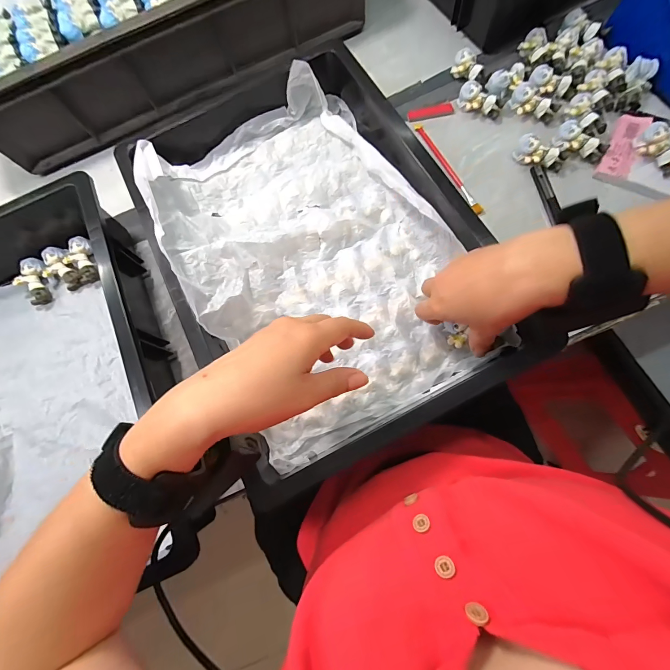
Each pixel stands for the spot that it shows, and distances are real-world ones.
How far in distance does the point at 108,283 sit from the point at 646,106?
2.222ft

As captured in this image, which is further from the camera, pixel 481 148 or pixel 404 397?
pixel 481 148

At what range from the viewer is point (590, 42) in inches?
16.46

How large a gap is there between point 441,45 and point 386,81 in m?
0.096

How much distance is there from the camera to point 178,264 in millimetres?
327

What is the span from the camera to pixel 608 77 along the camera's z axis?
41.2 cm

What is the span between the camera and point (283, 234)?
1.194 feet

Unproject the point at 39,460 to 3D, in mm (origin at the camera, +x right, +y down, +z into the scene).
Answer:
(-346, 147, 379)

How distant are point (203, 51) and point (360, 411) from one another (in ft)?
1.701

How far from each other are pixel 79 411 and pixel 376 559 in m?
0.375

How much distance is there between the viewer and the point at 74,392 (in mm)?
383

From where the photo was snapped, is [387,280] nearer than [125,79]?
Yes

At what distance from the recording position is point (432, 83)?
468 millimetres

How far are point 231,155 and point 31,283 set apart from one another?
30.6 centimetres

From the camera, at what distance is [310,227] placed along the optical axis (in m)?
0.372

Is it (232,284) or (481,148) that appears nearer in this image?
(232,284)

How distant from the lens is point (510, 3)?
43.3 centimetres

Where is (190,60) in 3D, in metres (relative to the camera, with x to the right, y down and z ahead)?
(-0.197, -0.375, 0.441)

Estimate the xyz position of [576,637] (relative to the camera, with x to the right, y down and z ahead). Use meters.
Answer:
(0.107, 0.134, 0.143)

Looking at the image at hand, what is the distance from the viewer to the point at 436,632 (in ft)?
0.547

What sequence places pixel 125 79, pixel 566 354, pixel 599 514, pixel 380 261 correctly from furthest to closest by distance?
pixel 566 354
pixel 125 79
pixel 380 261
pixel 599 514

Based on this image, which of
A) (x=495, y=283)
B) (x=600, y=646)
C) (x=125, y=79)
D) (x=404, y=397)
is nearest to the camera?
(x=600, y=646)

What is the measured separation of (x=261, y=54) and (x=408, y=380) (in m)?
0.512
